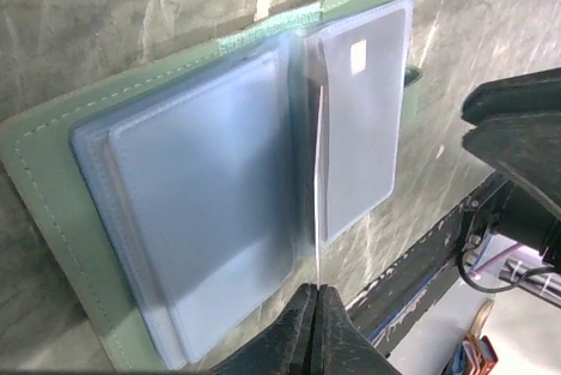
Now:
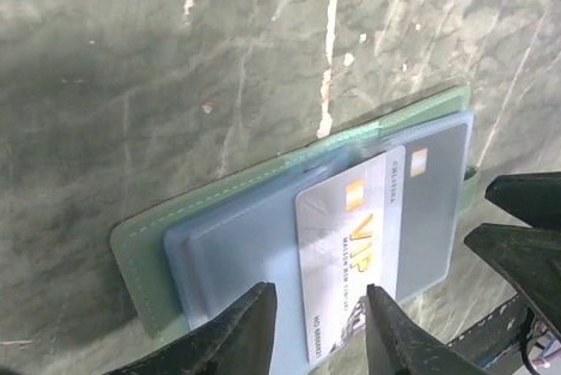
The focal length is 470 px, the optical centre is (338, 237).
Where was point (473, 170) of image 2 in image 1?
[414, 73]
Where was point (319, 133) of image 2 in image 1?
[257, 16]
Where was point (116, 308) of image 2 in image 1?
[28, 244]
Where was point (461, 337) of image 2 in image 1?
[405, 255]
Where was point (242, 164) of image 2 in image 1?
[168, 53]
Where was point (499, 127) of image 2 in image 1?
[438, 25]
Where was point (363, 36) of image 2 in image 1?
out of view
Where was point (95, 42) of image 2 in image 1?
out of view
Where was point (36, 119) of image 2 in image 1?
out of view
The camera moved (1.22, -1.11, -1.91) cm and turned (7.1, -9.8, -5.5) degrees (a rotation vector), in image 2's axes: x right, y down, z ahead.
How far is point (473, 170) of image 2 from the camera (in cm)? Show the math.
Match in image 1: (414, 73)
Lens distortion: small
Corrected for the turn = (414, 73) rotated by (-7.1, 9.8, 5.5) degrees = (509, 142)
Parallax in x = 509 - 473 = 36 px
Pixels from centre = 509 - 338 = 171 px
Depth = (focal length * move right - pixels from centre * move ahead) / parallax = (470 * 1.22 - 171 * (-1.91)) / 36 = (573.4 - (-326.61)) / 36 = 900.01 / 36 = 25.0 cm
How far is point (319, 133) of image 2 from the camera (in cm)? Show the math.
Match in image 1: (257, 16)
Lens distortion: small
Corrected for the turn = (257, 16) rotated by (-7.1, 9.8, 5.5) degrees = (358, 83)
Parallax in y = 83 - 133 = -50 px
Pixels from centre = 83 - 237 = -154 px
Depth = (focal length * move down - pixels from centre * move ahead) / parallax = (470 * (-1.11) - (-154) * (-1.91)) / (-50) = (-521.7 - 294.14) / (-50) = -815.84 / (-50) = 16.3 cm
